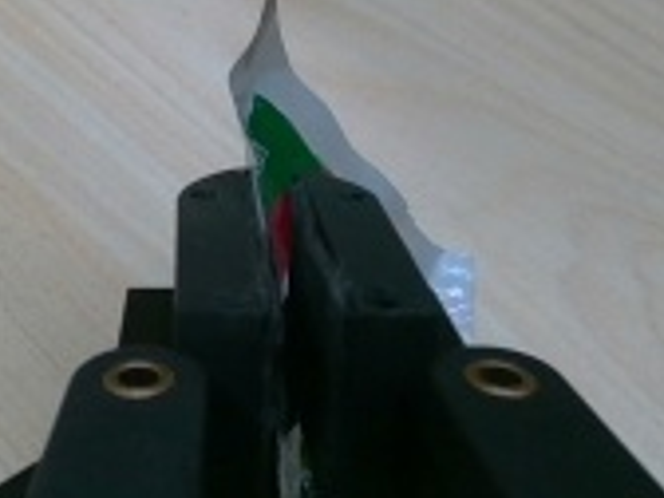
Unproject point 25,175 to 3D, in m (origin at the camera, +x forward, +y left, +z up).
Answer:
(0.160, 0.060, 0.014)

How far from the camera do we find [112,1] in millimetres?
184

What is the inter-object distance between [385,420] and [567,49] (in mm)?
137

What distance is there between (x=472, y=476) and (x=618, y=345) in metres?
0.106

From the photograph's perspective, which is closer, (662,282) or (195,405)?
(195,405)

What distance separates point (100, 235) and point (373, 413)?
93 mm

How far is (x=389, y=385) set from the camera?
0.079 m

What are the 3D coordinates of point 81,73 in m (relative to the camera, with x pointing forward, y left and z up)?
(0.174, 0.053, 0.037)

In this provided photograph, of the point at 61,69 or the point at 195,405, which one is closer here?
the point at 195,405

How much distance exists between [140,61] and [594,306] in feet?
0.332

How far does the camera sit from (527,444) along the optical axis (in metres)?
0.066

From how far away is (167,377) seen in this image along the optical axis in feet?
0.228

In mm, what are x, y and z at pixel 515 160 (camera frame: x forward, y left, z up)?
(179, -36, 18)

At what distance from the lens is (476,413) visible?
6.9 centimetres

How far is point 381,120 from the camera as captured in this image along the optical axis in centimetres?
17.9

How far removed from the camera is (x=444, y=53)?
18.9cm

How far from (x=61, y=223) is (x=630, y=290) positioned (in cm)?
10.6

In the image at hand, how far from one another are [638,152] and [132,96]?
0.339ft

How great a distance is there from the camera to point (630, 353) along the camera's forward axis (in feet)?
0.533

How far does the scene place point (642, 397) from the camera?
15.9cm
